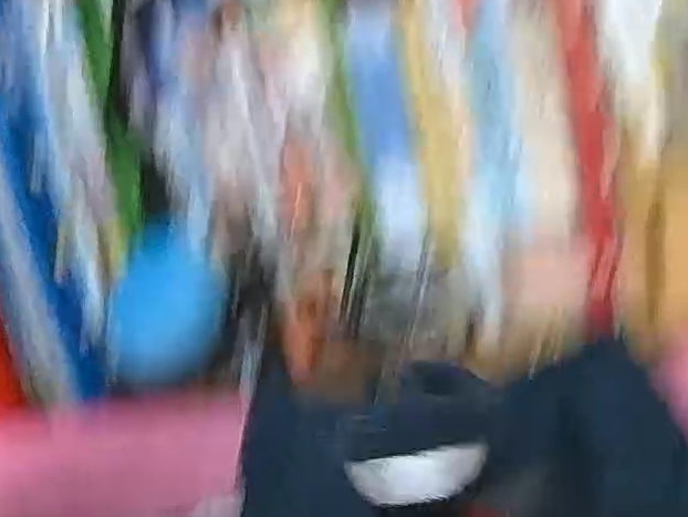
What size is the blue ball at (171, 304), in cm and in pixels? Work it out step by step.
Actual size ≈ 7.8 cm
Edges: (131, 384), (199, 250)
Apparent size = √((199 - 131)² + (384 - 250)²) = 150 px
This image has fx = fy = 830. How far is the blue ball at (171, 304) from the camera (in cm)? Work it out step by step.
Depth = focal length × actual size / apparent size = 830 × 7.8 / 150 = 43.2 cm
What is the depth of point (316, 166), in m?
0.437
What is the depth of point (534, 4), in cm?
40.0
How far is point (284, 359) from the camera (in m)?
0.454
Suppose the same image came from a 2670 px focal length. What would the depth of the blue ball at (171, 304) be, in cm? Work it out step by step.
Depth = focal length × actual size / apparent size = 2670 × 7.8 / 150 = 138.8 cm
